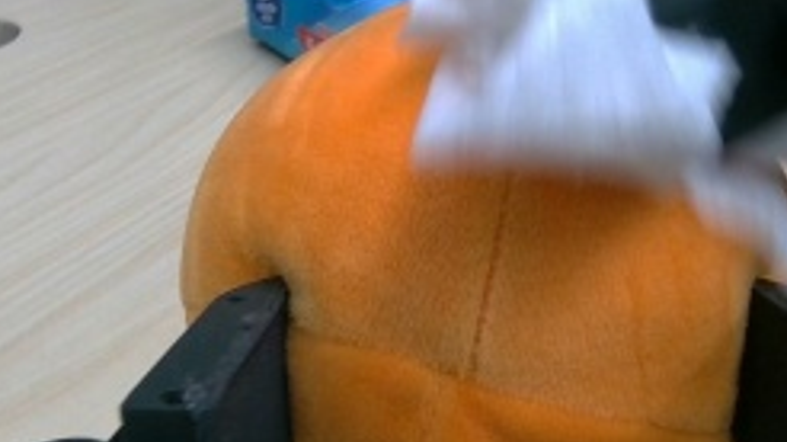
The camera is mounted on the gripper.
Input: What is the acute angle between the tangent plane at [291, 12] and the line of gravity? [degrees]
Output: Approximately 9°
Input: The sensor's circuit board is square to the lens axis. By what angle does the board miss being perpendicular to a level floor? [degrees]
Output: Approximately 37°
